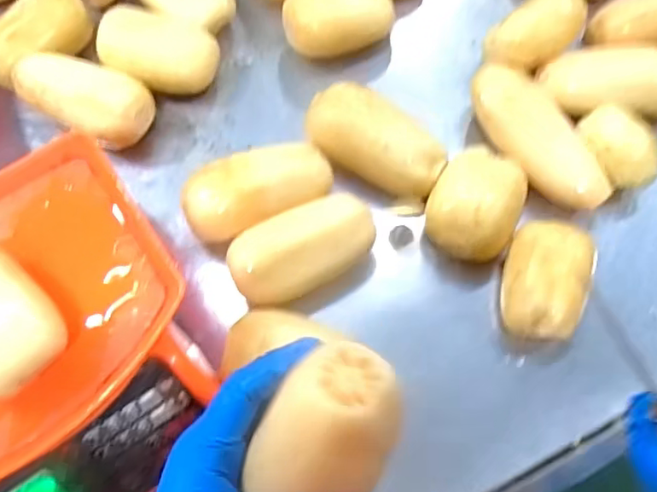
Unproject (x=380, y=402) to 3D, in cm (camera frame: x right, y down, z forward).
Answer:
(2.2, 6.4, 24.1)

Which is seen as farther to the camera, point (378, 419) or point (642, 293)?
point (642, 293)

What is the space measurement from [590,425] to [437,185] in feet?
0.829

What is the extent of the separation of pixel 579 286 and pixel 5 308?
45.5 centimetres

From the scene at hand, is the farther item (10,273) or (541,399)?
(541,399)

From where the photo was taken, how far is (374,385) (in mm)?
242

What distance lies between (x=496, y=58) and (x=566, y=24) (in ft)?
0.265

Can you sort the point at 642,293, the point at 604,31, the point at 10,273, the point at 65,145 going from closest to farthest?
the point at 10,273 < the point at 65,145 < the point at 642,293 < the point at 604,31

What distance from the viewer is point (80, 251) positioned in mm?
480

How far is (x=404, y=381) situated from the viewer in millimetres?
577

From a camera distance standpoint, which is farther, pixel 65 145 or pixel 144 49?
pixel 144 49

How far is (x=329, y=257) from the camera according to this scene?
54.6cm

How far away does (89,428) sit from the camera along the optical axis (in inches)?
18.41

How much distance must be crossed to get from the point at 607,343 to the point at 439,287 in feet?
0.536

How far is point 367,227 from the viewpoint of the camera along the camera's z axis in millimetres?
553

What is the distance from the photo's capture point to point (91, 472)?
0.477m

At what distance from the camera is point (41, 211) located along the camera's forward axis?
1.585 ft

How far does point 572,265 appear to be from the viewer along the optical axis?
508 mm

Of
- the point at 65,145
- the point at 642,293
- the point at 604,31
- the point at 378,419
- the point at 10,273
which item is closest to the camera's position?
the point at 378,419

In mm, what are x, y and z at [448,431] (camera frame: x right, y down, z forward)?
(112, 172, 547)

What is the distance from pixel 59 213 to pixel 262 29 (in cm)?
35.3

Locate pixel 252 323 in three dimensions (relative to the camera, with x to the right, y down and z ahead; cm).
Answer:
(-6.8, 7.0, 53.4)

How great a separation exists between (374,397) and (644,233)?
46.2 centimetres
